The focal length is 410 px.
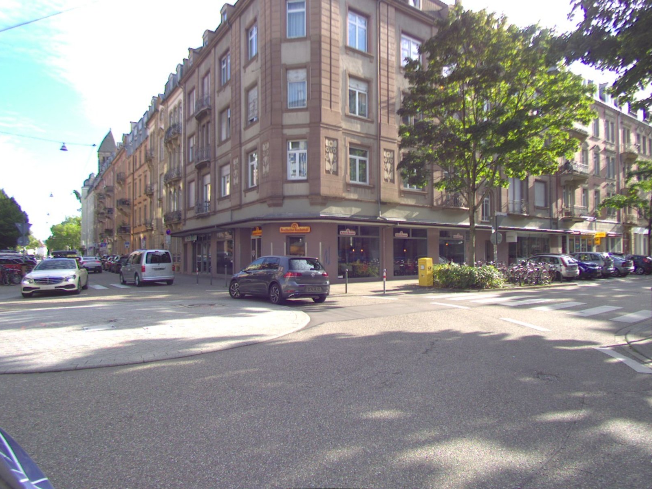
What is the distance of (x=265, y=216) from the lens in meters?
21.1

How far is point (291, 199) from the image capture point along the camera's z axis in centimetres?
2021

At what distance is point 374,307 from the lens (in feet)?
39.2

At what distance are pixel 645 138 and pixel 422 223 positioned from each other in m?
38.2

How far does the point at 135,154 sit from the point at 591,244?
5066 centimetres

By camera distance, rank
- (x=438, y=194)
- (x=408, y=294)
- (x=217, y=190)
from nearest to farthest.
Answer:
(x=408, y=294), (x=438, y=194), (x=217, y=190)

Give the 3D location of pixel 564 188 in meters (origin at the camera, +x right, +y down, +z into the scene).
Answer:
(20.33, -4.65, 34.43)

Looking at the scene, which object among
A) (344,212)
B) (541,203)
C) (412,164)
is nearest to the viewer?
(412,164)

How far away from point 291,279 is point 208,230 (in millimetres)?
15068

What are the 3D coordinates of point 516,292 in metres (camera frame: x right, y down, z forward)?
(8.11, 2.01, 17.31)

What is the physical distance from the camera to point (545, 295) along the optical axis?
1570 cm

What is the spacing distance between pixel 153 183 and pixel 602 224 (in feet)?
146

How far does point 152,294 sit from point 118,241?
4987cm

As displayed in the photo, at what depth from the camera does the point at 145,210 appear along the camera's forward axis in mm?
46240

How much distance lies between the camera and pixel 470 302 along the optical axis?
13404 mm

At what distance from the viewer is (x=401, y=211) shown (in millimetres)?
23101

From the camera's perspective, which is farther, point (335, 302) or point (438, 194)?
point (438, 194)

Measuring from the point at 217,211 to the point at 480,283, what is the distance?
56.0ft

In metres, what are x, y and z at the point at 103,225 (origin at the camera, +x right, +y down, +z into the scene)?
(-41.00, -3.34, 75.14)

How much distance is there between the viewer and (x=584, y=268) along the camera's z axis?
921 inches

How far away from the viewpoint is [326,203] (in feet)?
65.9

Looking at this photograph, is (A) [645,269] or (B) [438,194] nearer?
(B) [438,194]
